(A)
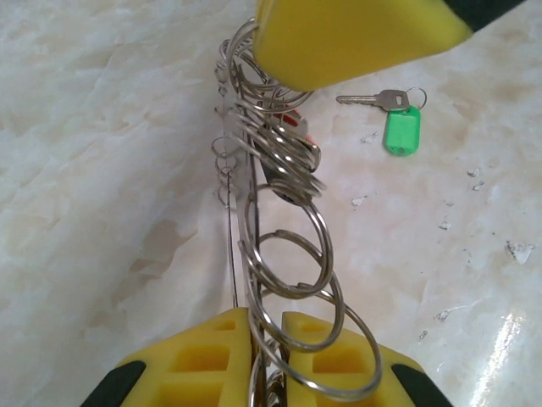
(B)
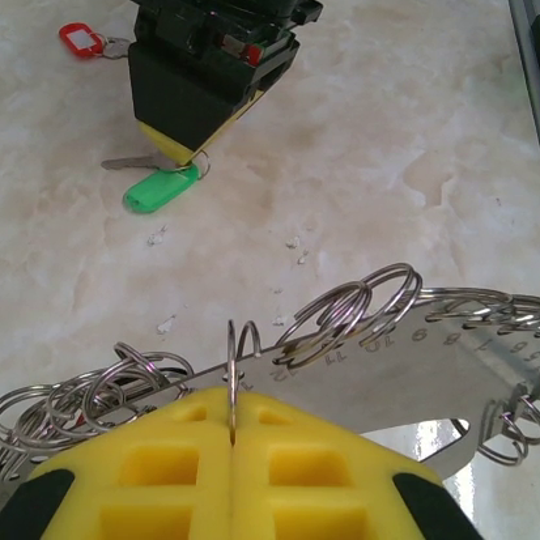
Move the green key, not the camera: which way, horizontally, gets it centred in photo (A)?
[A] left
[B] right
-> [A] left
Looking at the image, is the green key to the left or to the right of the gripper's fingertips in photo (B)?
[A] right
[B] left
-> [B] left
